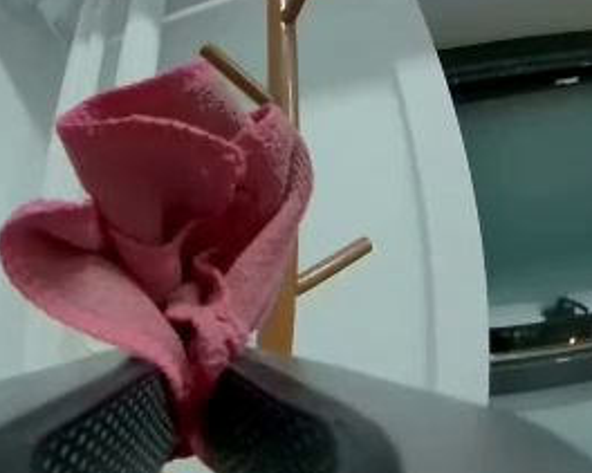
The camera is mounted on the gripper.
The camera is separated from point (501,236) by 82.1 centimeters.
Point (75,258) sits 8.4 centimeters from the camera.
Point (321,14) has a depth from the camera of 65.2 centimeters.
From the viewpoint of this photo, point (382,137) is 59.0 centimeters away.
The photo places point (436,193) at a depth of 56.3 centimeters.
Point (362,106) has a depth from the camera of 60.5 centimeters.
